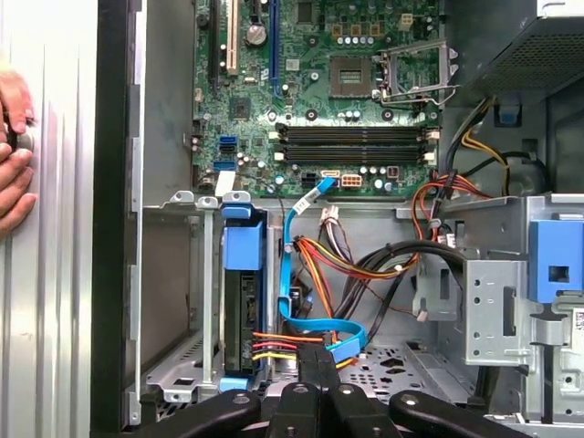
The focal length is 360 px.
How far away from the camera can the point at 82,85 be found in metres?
0.392

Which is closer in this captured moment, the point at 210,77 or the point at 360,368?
the point at 360,368

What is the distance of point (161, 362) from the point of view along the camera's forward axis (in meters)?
0.277

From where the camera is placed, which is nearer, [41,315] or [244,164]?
[244,164]

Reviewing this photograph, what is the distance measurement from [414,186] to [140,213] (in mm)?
254

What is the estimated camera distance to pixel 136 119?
215mm

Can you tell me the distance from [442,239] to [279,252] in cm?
14.7

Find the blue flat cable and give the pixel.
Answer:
(286,264)

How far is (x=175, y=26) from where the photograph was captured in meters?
0.329

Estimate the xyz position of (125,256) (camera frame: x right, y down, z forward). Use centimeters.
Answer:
(-9.8, 1.9, 21.1)

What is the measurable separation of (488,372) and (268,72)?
317mm

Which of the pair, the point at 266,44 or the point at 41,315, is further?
the point at 41,315

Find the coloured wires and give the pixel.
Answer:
[276,346]

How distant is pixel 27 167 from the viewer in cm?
39.1

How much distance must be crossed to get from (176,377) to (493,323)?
0.657 feet

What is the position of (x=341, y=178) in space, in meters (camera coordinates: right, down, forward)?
(0.048, -0.044, 0.346)

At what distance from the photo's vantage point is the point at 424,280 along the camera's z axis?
30.9 cm

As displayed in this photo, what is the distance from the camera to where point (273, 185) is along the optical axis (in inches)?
14.24

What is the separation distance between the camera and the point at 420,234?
337 millimetres
